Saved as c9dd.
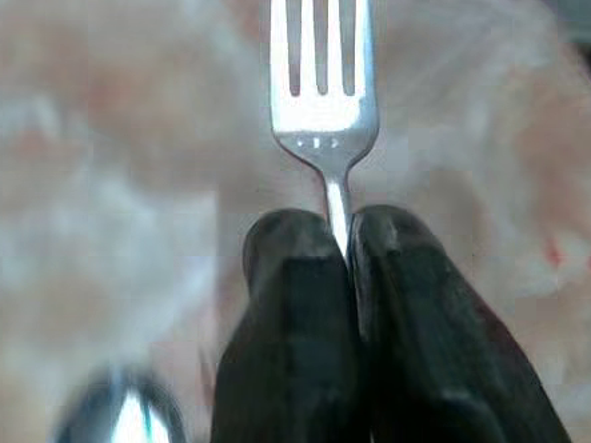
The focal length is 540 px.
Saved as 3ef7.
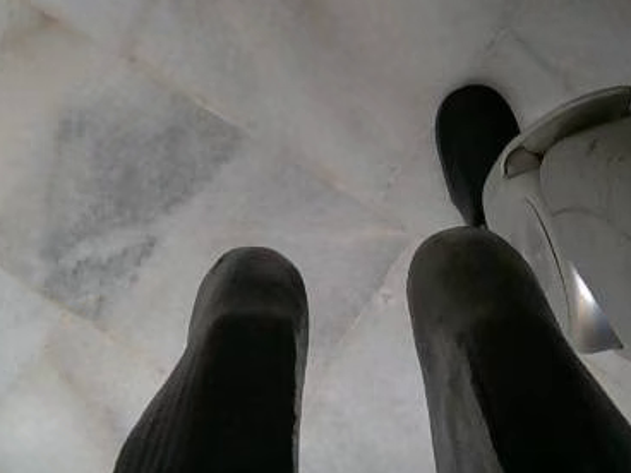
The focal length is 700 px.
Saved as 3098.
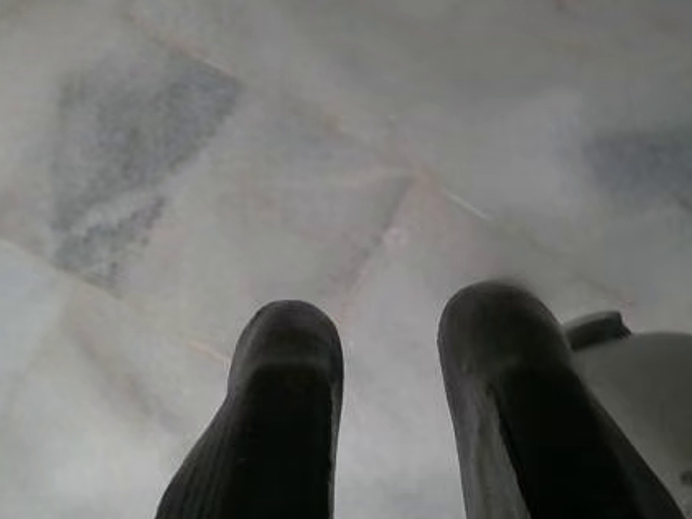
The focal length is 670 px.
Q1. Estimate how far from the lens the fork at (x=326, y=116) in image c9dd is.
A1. Maybe 125 millimetres.

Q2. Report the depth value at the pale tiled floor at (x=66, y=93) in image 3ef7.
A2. About 665 millimetres from the camera.

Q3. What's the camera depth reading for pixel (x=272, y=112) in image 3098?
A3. The camera is 626 millimetres from pixel (x=272, y=112) in image 3098.

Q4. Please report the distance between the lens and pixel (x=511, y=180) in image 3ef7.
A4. Looks like 319 millimetres.

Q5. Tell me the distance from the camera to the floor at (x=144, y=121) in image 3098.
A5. That's 647 millimetres.

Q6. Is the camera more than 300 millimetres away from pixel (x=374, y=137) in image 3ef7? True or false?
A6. true

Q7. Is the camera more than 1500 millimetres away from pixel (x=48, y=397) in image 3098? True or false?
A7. false

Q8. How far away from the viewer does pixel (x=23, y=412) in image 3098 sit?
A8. Roughly 708 millimetres from the viewpoint.

